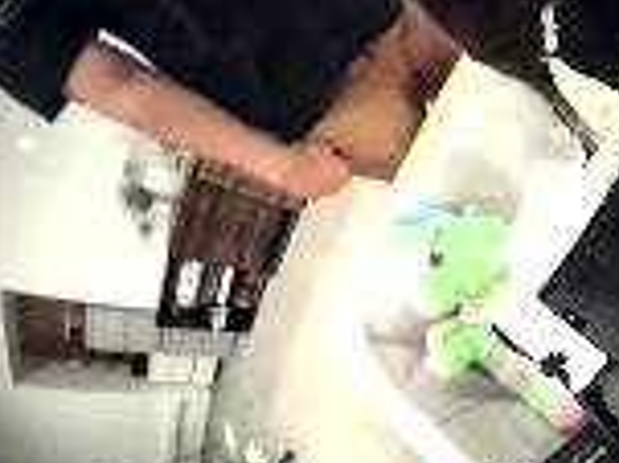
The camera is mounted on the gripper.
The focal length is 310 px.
Input: Give the depth of point x=182, y=43 relative to the camera.
Output: 0.37 metres.
Input: For this image, determine the depth of point x=157, y=186.
Output: 2.22 metres.
Input: I'd like the distance from the camera to point x=190, y=419.
Output: 3.17 metres.
Input: What is the depth value of point x=272, y=157?
Output: 0.48 metres.
Input: Which is further off, point x=420, y=108 or point x=276, y=284?
Output: Point x=276, y=284.
Input: Point x=190, y=419 to point x=157, y=186, how far?
Output: 2.57 metres.
Input: Guess how far point x=301, y=38 is from the lens.
Output: 0.40 metres.
